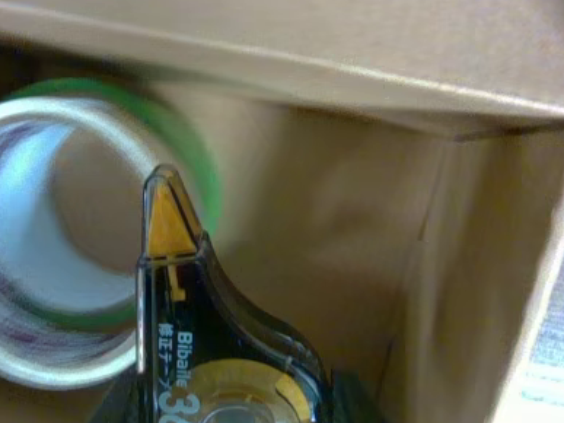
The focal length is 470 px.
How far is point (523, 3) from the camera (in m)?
0.102
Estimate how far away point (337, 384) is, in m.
0.084
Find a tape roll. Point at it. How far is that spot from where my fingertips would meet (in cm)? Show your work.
Where the fingertips would meet: pixel (236, 395), depth ≈ 9.5 cm
Tape roll: pixel (26, 298), depth ≈ 17.8 cm
Forward = object depth − fingertip depth = 17.8 − 9.5 = 8.3 cm
Right of the fingertips ≈ -7.9 cm
Down from the fingertips ≈ -0.6 cm
Straight-line distance = √(forward² + right² + down²) = √(8.3² + (-7.9)² + (-0.6)²) = 11.5 cm
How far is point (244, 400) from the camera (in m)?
0.081
